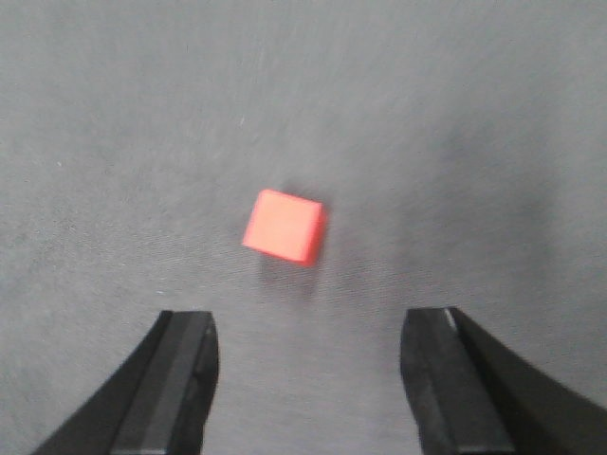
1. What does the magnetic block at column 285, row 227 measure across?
Close to 0.04m.
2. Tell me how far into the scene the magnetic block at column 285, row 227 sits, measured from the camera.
Estimated at 0.26m.
